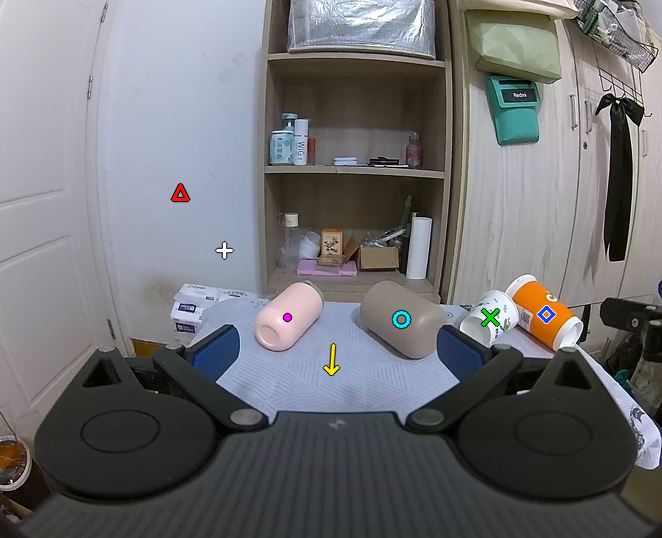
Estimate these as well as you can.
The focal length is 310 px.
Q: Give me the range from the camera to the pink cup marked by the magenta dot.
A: 37.7 cm.
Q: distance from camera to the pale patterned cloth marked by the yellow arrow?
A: 34.6 cm.
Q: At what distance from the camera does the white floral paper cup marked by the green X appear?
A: 37.7 cm.
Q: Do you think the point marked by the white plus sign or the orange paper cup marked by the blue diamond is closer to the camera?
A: The orange paper cup marked by the blue diamond.
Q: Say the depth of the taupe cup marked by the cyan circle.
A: 36.6 cm.
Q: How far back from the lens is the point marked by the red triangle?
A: 109.0 cm.
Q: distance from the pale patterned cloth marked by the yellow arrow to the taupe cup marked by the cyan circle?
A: 10.7 cm.
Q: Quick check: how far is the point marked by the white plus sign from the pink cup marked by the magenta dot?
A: 86.4 cm.
